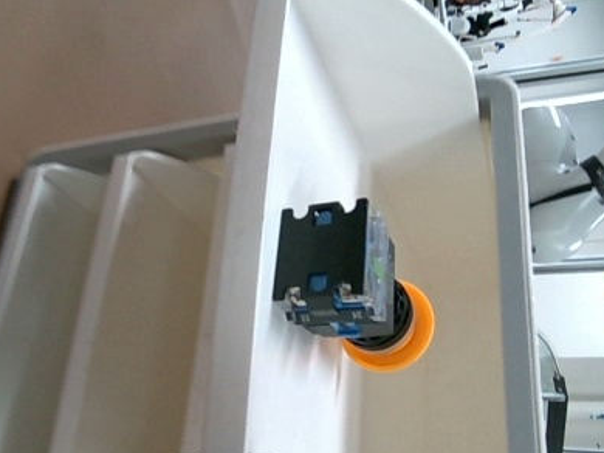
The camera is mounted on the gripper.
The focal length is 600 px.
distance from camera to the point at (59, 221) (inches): 13.9
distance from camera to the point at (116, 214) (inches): 12.3
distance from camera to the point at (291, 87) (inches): 8.7
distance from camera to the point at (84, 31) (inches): 17.6
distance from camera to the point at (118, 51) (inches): 19.2
